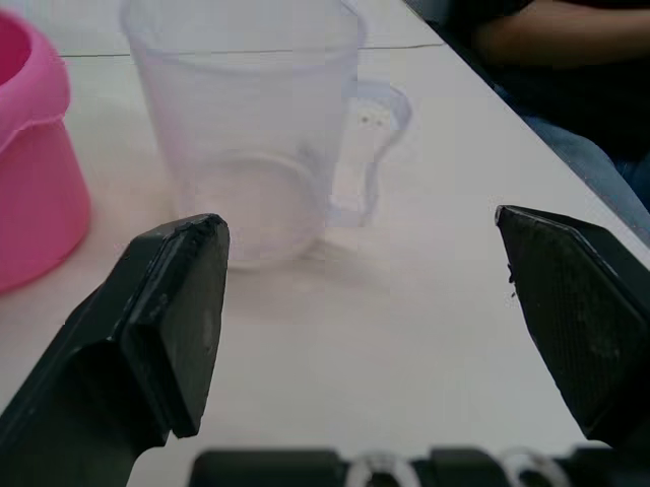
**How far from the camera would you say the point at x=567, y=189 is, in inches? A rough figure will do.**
11 inches

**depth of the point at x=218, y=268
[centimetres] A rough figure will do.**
9 centimetres

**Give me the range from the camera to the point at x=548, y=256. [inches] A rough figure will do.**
3 inches

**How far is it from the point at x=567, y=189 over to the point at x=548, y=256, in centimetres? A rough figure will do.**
24 centimetres

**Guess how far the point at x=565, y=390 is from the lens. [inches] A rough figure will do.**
3 inches

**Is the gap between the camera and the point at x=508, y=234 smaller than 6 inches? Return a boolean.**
True

